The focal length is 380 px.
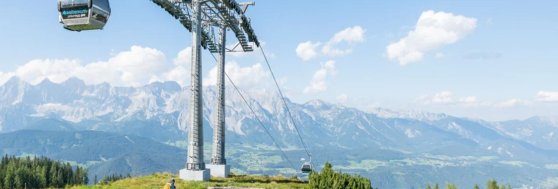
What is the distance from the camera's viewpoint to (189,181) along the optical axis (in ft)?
102

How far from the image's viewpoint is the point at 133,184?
30111 mm

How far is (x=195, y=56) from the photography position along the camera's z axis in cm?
3096

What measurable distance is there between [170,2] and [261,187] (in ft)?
55.6

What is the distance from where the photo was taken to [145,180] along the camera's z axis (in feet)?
108

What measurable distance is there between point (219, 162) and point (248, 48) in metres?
13.5

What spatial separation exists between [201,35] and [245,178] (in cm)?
1494

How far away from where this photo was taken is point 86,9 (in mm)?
13805

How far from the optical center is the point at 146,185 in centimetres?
2916

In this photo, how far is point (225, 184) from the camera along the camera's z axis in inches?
1221

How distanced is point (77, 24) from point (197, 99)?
699 inches

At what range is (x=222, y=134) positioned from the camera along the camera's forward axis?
39.3m

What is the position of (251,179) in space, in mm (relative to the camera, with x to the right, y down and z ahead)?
(-2906, 8374, 37979)

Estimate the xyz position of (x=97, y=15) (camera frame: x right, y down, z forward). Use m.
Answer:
(-7.24, -3.16, 14.15)

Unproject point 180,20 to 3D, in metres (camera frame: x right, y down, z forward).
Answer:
(-8.89, -6.63, 33.32)

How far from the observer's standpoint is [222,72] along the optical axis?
38884 millimetres
